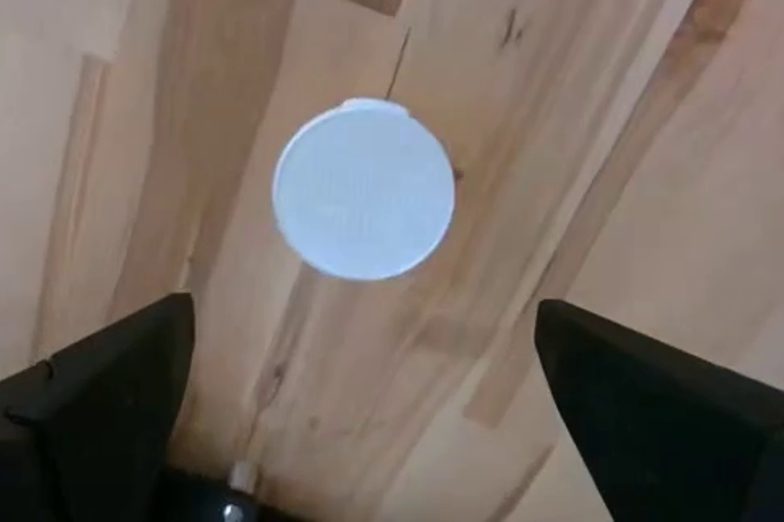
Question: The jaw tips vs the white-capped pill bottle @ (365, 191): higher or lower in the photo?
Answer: Lower

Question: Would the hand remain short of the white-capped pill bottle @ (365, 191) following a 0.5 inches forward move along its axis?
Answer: Yes

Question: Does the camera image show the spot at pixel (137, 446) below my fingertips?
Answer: Yes

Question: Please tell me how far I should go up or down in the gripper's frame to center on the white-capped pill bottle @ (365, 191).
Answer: 0.8 inches up

